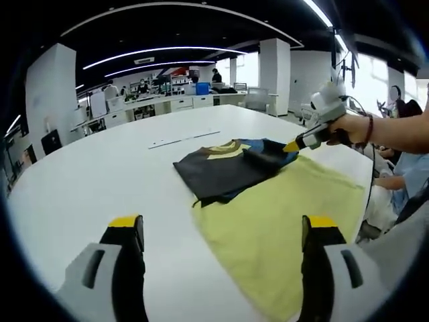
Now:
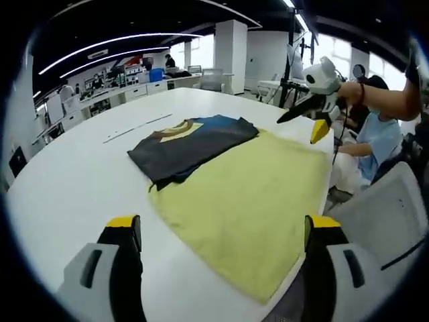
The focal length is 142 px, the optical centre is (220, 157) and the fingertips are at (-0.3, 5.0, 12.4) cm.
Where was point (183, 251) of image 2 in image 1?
[215, 268]
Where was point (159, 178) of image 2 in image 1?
[205, 196]
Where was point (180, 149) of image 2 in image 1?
[227, 170]
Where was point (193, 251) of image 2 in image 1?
[226, 270]
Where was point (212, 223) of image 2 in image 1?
[250, 247]
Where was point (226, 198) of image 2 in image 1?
[267, 224]
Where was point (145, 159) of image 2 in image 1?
[191, 174]
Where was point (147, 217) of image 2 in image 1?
[187, 232]
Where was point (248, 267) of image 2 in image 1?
[274, 290]
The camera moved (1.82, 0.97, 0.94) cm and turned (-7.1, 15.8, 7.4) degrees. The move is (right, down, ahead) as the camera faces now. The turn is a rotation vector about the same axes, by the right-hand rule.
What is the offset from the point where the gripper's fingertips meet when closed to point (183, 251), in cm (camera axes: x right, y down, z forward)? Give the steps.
Same point in image 1: (215, 268)
Lens distortion: too large to triangulate
Depth ≈ 14.3 cm
Right of the camera ≈ -4.6 cm
Down from the camera ≈ 11.7 cm
From the fingertips = (right, down, depth) − fingertips = (-4.6, 11.7, 14.3) − (-0.3, 5.0, 12.4) = (-4.3, 6.7, 1.9) cm
Would closing now pinch that exact spot? no
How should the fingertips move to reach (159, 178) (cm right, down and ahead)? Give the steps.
Same point in image 1: (205, 196)
Lens distortion: too large to triangulate
Depth ≈ 23.0 cm
Right of the camera ≈ -10.6 cm
Down from the camera ≈ 3.7 cm
From the fingertips = (right, down, depth) − fingertips = (-10.6, 3.7, 23.0) − (-0.3, 5.0, 12.4) = (-10.3, -1.3, 10.6) cm
Would closing now pinch that exact spot? no
